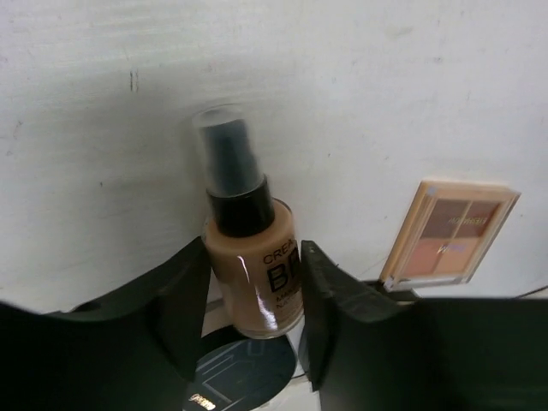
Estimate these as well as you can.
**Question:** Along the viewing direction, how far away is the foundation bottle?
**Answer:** About 120 mm

